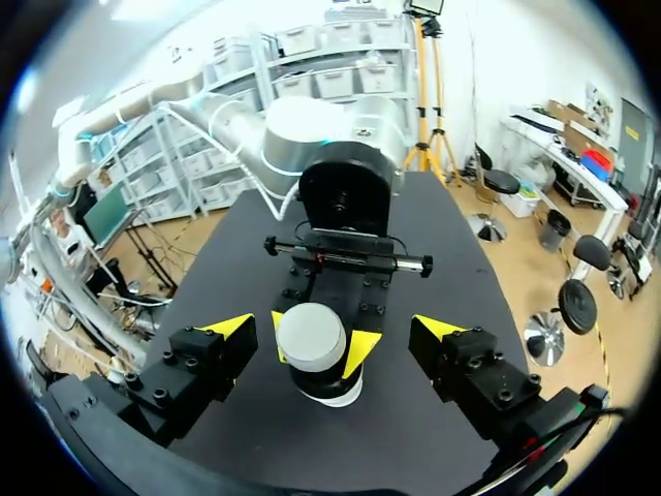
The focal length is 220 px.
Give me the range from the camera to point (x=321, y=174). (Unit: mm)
It's 140 millimeters away.
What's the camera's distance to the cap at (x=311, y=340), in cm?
The camera is 11.0 centimeters from the cap at (x=311, y=340).
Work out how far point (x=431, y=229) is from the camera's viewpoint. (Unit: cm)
Roughly 45.0 centimeters from the viewpoint.
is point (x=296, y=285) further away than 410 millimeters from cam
nope
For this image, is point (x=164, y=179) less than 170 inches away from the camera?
yep
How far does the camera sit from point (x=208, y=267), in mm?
Roughly 465 millimeters.
